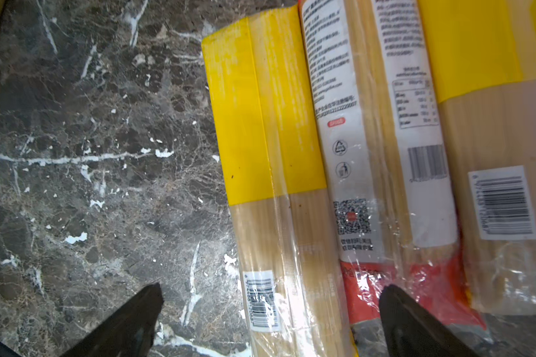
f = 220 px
**According to the camera on the gripper, do we move up or down to point at the white label at 399,24? Tell me briefly.**
Move the hand up.

**Operator check: the white label at 399,24 left or right of TCP? Tell me briefly.**
Right, I think.

**How far past the fingertips, in the pointing direction, is the white label at 399,24? (Unit: centimetres) Tell me briefly.**
Estimated 10.9 centimetres.

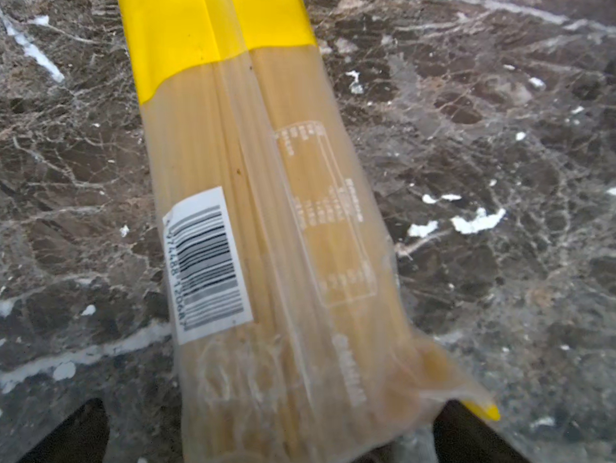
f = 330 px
**According to the camera on the gripper, do we move up or down to point at the yellow-ended pack at 311,374? Tell me briefly.**
Move the hand up.

**Operator check: the yellow-ended pack at 311,374 left or right of TCP? Tell me briefly.**
Right, I think.

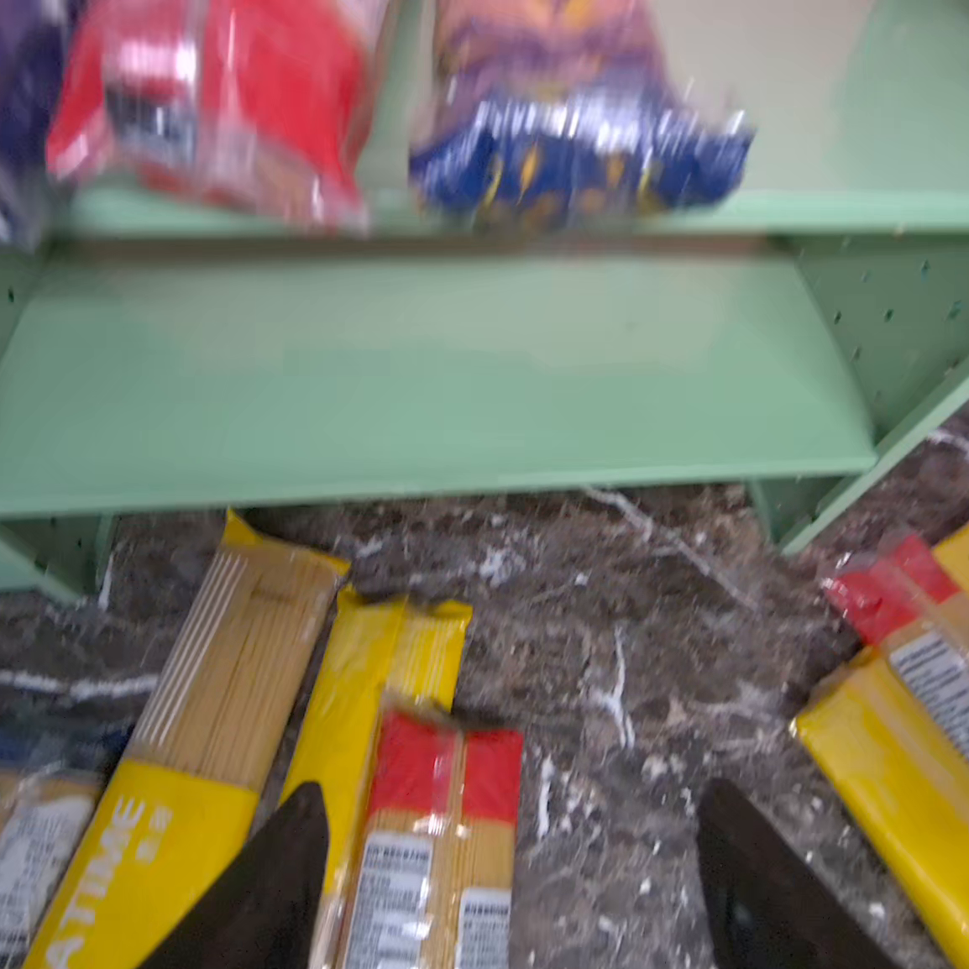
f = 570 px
**According to the camera on the gripper, do we move up or down to point at the spaghetti bag at 561,134? Tell me briefly.**
Move the hand up.

**Operator check: the spaghetti bag at 561,134 left or right of TCP? Tell me briefly.**
Right, I think.

